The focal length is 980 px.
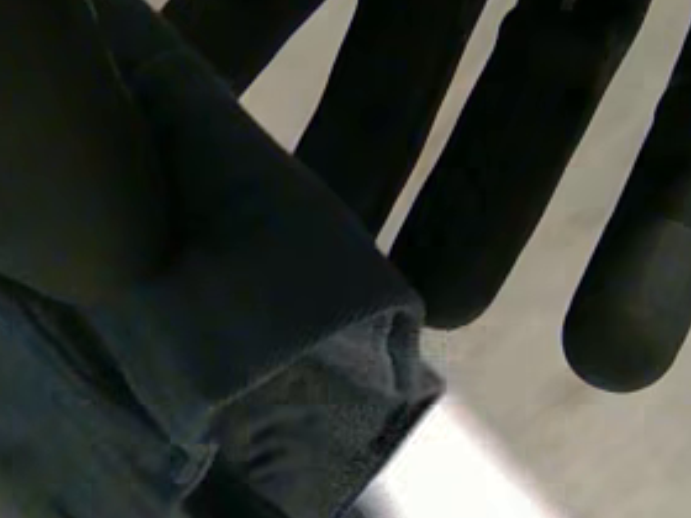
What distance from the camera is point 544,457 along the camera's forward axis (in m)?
0.687

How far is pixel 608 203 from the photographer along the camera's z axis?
66.8 centimetres

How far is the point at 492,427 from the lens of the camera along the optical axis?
27.54 inches

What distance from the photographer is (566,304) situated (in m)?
0.679

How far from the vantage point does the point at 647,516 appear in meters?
0.659

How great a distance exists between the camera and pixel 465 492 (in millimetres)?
586

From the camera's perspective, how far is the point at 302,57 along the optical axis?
0.753m

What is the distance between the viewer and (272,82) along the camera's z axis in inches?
30.06

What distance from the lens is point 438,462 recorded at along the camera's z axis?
1.938ft
